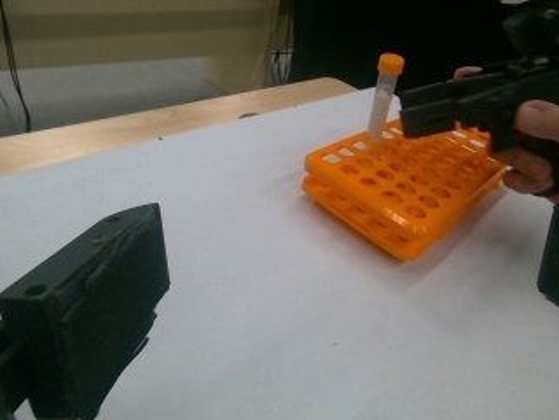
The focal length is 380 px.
Operator: Could you work out the distance between pixel (173, 72) and pixel (70, 161), in millimeters? A rough figure will do. Tell me briefly.
Robot: It's about 2164 millimeters.
Operator: What's the distance from my viewpoint to pixel (406, 380), in millimeters? A rough figure will do. Tell me briefly.
Robot: Close to 229 millimeters.
Operator: Which one is more distant from the lens: pixel (173, 72) or pixel (70, 161)? Tell me briefly.
Robot: Pixel (173, 72) is the farther one.
